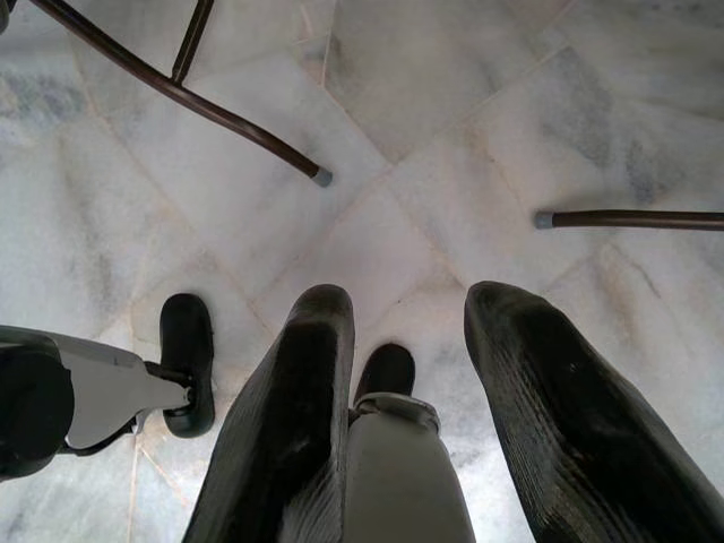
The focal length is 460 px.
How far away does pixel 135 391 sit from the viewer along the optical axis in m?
0.450

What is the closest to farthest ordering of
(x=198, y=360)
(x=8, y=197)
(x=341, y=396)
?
(x=341, y=396)
(x=198, y=360)
(x=8, y=197)

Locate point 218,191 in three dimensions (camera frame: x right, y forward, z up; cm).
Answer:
(-21.4, 68.3, 11.4)

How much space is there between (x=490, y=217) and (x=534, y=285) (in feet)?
0.378

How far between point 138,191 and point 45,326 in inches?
9.36

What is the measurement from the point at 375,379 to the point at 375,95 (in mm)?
419

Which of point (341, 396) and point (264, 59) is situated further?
point (264, 59)

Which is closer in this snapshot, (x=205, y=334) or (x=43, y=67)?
(x=205, y=334)

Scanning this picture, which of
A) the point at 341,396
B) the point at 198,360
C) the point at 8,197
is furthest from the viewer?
the point at 8,197

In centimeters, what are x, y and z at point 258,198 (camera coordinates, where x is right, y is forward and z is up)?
(-15.4, 67.9, 10.3)

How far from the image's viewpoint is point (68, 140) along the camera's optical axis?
70.4 cm

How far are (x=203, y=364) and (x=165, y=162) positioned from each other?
1.022 feet

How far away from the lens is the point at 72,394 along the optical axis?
1.113ft

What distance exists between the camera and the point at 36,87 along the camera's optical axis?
2.355ft

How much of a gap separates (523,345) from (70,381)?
37.1 cm

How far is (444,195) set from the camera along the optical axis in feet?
2.199

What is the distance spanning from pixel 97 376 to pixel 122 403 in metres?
0.054

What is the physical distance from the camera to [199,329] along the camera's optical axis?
2.069 feet

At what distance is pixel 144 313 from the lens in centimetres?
66.5

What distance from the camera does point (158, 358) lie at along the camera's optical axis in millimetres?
656

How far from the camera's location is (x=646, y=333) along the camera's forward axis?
0.640 meters

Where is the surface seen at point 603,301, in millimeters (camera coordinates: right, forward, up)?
(342, 646, -47)

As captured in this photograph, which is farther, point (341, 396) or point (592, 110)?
point (592, 110)
